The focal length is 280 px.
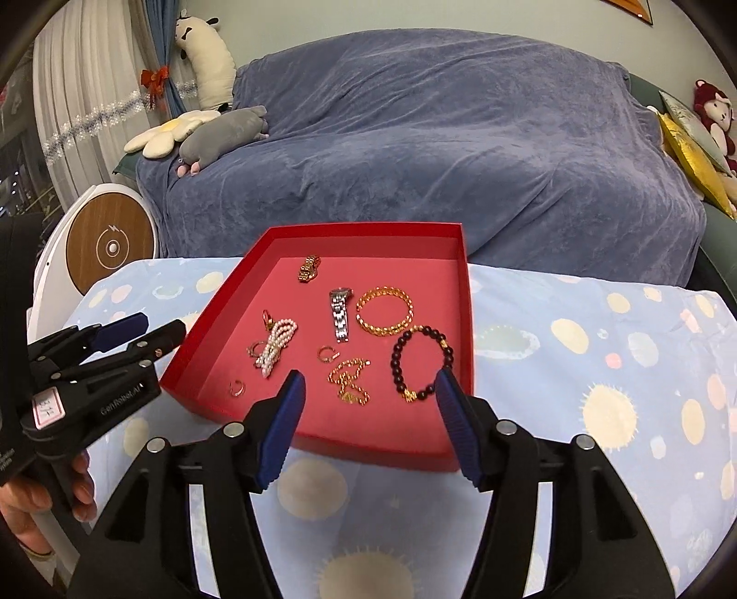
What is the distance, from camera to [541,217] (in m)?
0.619

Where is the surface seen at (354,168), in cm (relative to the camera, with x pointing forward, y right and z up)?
(70.6, -3.8, 35.1)

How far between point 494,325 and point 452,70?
1070 millimetres

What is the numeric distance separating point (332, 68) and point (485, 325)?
131.4 centimetres

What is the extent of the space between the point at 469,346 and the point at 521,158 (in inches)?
26.67

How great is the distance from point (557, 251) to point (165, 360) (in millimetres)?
850

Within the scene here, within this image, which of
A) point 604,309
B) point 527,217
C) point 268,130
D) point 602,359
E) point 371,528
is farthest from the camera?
point 268,130

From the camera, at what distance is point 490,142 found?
67.6 cm

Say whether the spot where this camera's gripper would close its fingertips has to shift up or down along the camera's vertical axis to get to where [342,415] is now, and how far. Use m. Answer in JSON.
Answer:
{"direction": "down", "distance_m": 0.053}

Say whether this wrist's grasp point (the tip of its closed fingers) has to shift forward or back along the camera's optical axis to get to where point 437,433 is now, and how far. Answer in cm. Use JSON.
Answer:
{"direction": "forward", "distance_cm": 5.3}

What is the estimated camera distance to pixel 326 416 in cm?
20.5

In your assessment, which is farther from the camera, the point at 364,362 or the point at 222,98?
the point at 222,98

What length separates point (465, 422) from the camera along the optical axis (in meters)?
0.081

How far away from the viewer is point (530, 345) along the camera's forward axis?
22.1 cm

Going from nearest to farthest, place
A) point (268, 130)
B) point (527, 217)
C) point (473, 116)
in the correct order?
point (527, 217) < point (473, 116) < point (268, 130)

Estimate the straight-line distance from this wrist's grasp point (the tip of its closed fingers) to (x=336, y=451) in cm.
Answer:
7.1

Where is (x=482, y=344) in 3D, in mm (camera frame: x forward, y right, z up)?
(230, 98, -39)

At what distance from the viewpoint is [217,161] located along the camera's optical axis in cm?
90.7

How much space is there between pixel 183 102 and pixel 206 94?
153 millimetres

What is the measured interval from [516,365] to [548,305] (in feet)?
0.312

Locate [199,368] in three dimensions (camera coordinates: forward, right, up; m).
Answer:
(0.230, -0.161, -0.066)

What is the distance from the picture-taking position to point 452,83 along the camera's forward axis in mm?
801

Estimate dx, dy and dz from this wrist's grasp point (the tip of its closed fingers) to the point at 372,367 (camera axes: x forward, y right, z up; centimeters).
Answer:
(10.4, 0.2, -2.1)

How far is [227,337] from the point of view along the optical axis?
27.4 centimetres

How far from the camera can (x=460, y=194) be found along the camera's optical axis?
65.5 cm

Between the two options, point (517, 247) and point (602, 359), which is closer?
point (602, 359)

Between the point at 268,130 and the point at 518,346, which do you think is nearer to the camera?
the point at 518,346
